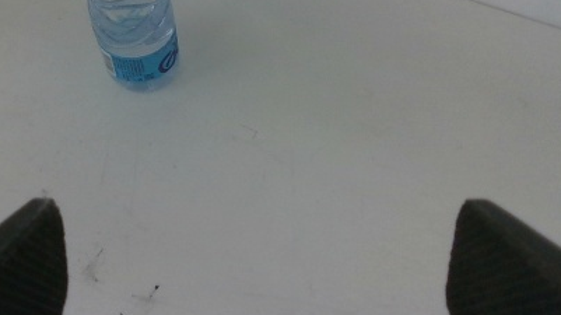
The bottle is positioned to the gripper's left.
Moving straight along its axis, the tool tip reaches the level of the bottle after 35.2 centimetres.
